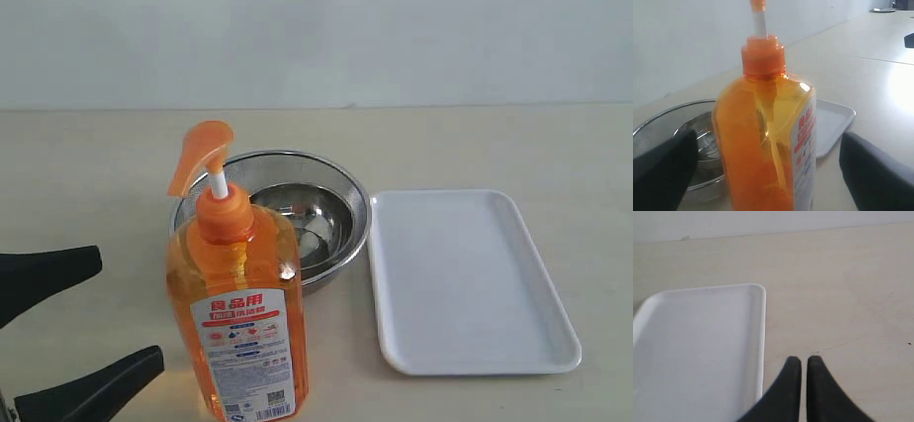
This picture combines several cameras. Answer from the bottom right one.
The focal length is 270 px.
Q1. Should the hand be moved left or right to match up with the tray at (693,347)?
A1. left

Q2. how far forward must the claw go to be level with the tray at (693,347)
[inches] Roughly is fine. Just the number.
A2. 8

